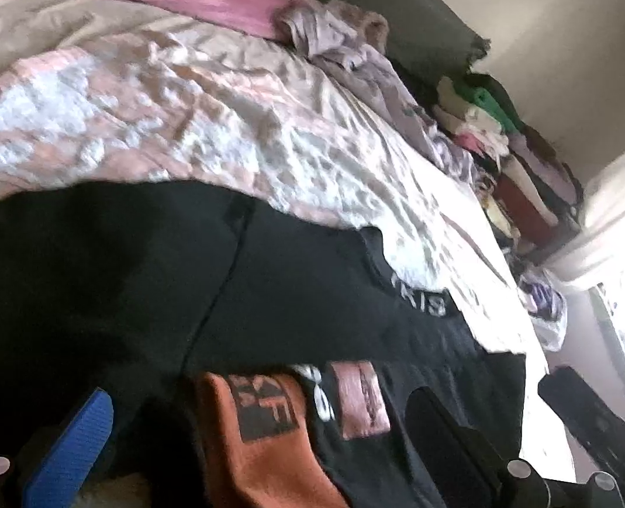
Ranking the black garment seen at <23, 330> and point <306, 14> by depth, the farther comes out as point <306, 14>.
Seen from the camera, point <40, 475> lies at a depth of 5 centimetres.
Along the camera's viewing axis, point <149, 240> is 15 centimetres out.
Of point <514, 206> and point <247, 218>, the one farther from the camera is point <514, 206>.
Of point <200, 41> and point <324, 311>, the camera is farther from point <200, 41>.
As the crow flies, point <514, 206> to point <306, 14> is 140 centimetres.
